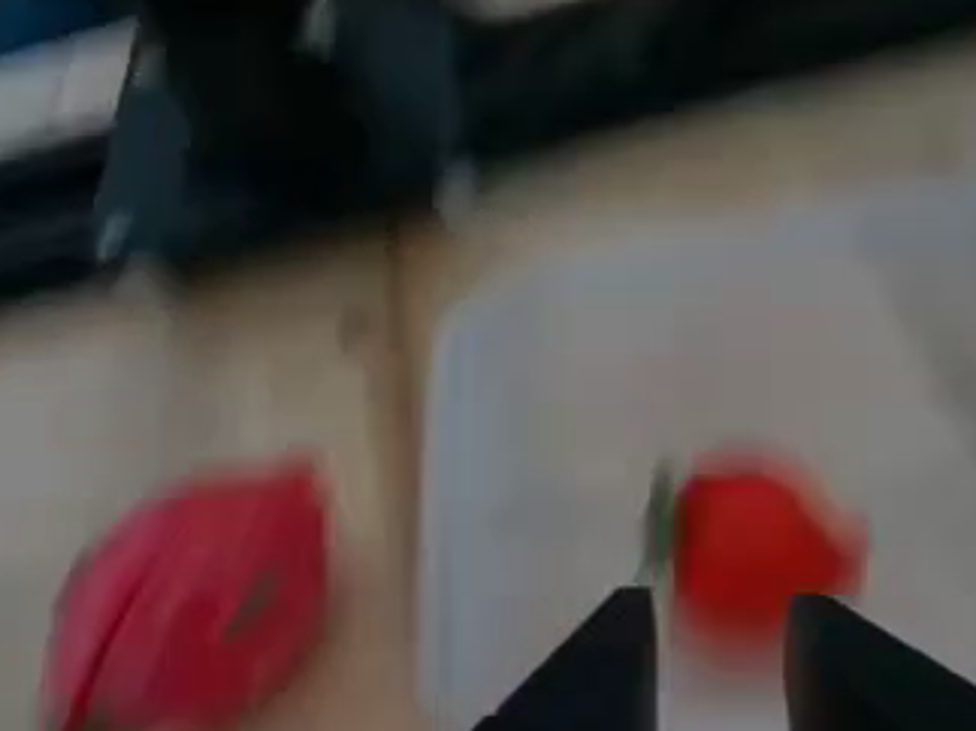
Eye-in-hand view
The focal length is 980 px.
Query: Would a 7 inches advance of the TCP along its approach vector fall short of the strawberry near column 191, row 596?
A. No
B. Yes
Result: A. No
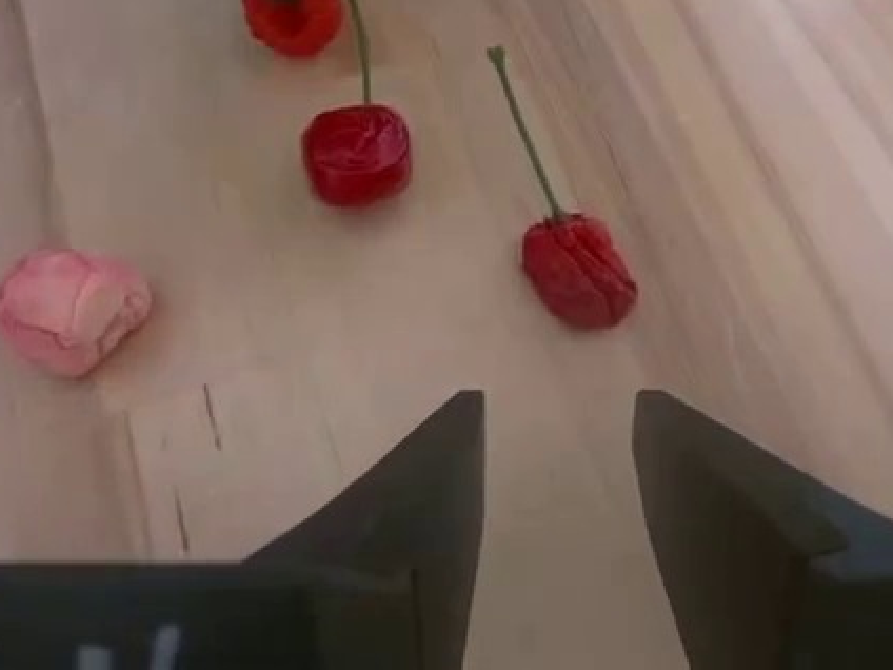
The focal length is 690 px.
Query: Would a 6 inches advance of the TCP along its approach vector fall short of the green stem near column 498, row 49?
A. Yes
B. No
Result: B. No
